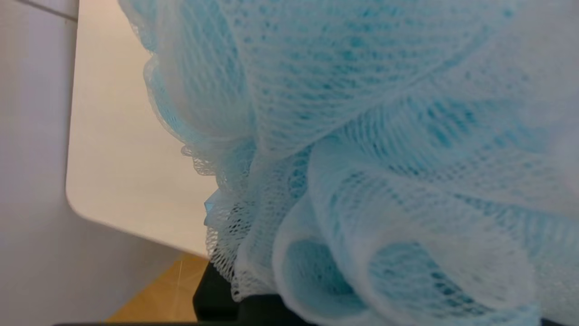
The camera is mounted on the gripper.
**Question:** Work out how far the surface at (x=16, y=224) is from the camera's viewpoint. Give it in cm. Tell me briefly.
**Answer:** The range from the camera to the surface at (x=16, y=224) is 28.4 centimetres.

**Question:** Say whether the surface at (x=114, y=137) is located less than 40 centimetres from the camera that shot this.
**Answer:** yes

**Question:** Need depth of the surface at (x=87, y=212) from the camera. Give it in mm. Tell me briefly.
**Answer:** The surface at (x=87, y=212) sits 320 millimetres from the camera.

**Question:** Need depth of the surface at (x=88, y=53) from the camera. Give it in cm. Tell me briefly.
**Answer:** Relative to the camera, the surface at (x=88, y=53) sits at a depth of 28.7 centimetres.

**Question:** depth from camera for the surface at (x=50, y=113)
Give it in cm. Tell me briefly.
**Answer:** The surface at (x=50, y=113) appears at a camera distance of 29.0 centimetres.

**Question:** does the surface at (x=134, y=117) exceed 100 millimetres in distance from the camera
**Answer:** yes

